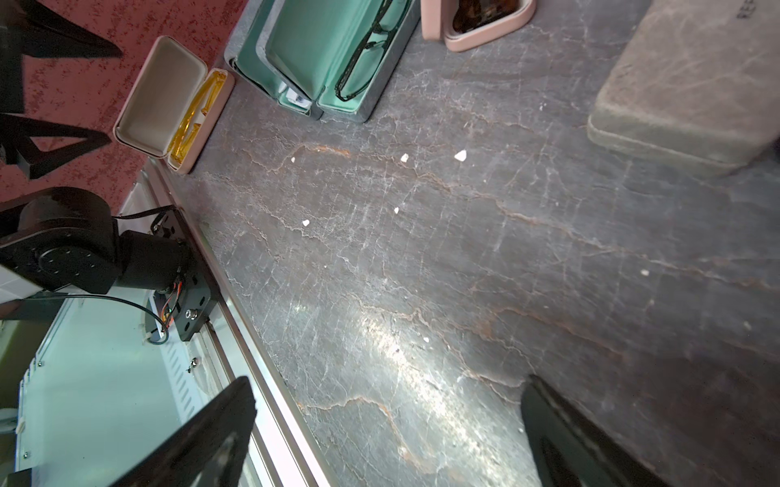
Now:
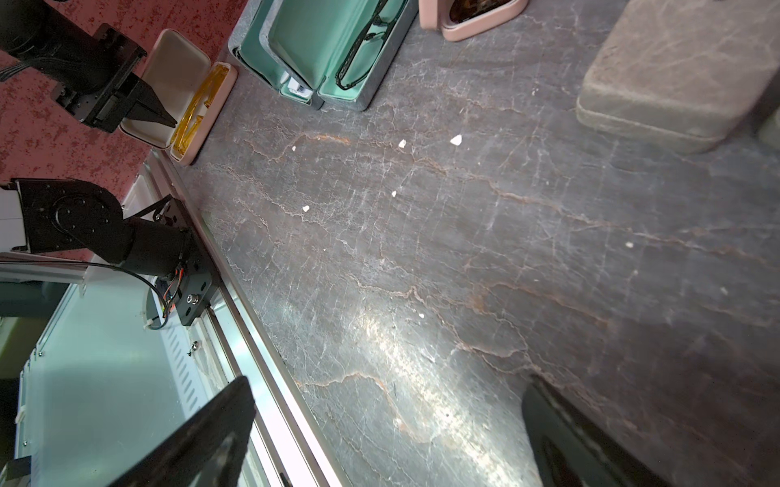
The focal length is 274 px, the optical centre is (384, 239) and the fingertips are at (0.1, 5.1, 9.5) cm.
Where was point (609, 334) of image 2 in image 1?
[624, 367]
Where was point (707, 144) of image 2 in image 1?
[729, 170]
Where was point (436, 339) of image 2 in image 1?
[442, 365]
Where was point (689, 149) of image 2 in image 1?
[709, 174]
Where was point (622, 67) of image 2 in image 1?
[638, 87]
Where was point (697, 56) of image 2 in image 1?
[719, 78]
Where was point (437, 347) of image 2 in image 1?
[443, 373]
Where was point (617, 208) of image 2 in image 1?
[632, 233]
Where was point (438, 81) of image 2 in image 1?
[441, 93]
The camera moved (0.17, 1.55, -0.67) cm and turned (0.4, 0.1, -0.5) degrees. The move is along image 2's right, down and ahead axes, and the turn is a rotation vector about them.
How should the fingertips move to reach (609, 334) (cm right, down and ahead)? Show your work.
In image 1: (624, 367)
Lens distortion: small
Corrected for the turn = (624, 367) rotated by (-0.4, -0.1, 0.5) degrees = (623, 371)
Shift in y = 371 - 334 = 37 px
Pixels from centre = 371 - 239 = 132 px
Depth = (focal length * move down - pixels from centre * move ahead) / shift = (274 * 1.55 - 132 * (-0.67)) / 37 = (424.7 - (-88.44)) / 37 = 513.14 / 37 = 13.9 cm
Right of the camera ~ 11.4 cm
Down from the camera ~ 4.5 cm
From the fingertips = (right, down, depth) - fingertips = (11.4, 4.5, 13.9) - (0.1, 5.1, 9.5) = (11.3, -0.6, 4.4) cm
Is that point where the fingertips would close? no
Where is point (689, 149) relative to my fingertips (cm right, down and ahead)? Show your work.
In image 1: (709, 174)
Lens distortion: small, but non-square pixels can throw off triangulation
Depth ~ 14.1 cm
Right of the camera ~ 15.8 cm
Down from the camera ~ -4.3 cm
From the fingertips = (right, down, depth) - fingertips = (15.8, -4.3, 14.1) - (0.1, 5.1, 9.5) = (15.7, -9.4, 4.6) cm
Is that point where the fingertips would close? no
